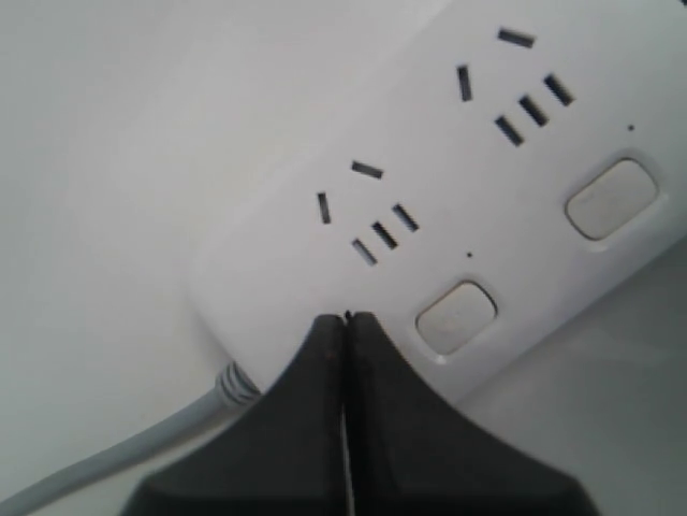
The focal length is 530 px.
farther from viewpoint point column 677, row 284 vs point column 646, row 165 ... Point column 677, row 284.
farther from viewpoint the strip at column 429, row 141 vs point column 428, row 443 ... The strip at column 429, row 141.
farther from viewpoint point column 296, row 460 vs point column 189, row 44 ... Point column 189, row 44.
